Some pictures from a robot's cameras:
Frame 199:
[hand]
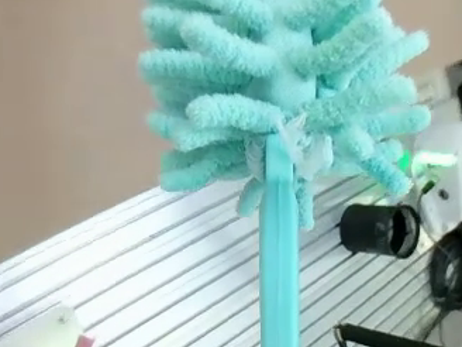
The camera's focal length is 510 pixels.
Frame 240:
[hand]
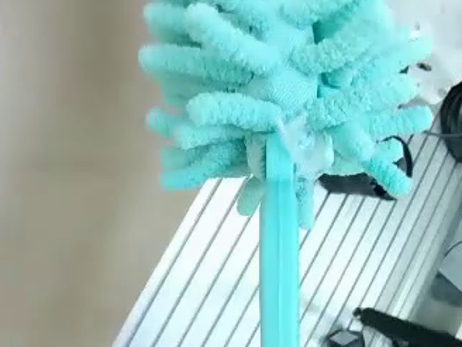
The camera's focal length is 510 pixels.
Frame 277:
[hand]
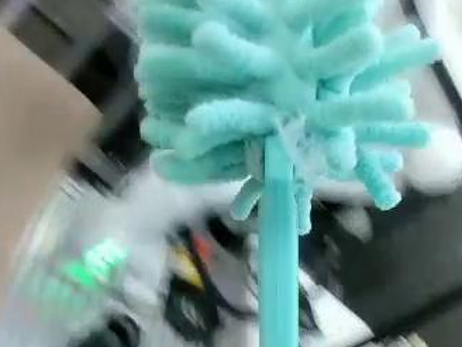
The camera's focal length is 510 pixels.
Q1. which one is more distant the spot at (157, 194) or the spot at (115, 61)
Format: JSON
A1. {"value": "spot at (115, 61)"}

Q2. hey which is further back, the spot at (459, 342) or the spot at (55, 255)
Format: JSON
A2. {"value": "spot at (459, 342)"}

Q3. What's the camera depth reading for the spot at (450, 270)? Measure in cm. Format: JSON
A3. {"value_cm": 290.9}

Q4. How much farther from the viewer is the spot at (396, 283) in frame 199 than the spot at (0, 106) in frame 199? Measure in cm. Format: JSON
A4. {"value_cm": 47.8}

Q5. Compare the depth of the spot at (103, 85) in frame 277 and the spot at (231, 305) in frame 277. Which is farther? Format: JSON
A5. {"value": "spot at (103, 85) in frame 277"}

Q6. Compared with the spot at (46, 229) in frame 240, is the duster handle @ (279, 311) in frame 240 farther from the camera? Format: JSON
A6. {"value": false}

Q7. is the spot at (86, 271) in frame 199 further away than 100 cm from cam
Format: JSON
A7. {"value": false}

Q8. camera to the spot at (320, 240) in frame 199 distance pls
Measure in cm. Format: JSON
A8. {"value_cm": 76.8}

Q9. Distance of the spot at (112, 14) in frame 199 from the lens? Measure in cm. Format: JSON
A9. {"value_cm": 44.5}

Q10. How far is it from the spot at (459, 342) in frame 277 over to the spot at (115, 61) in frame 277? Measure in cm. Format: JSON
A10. {"value_cm": 235.4}

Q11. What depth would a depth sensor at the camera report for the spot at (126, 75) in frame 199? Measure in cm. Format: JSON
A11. {"value_cm": 45.1}

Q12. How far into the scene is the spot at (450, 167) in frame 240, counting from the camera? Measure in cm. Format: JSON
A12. {"value_cm": 80.8}

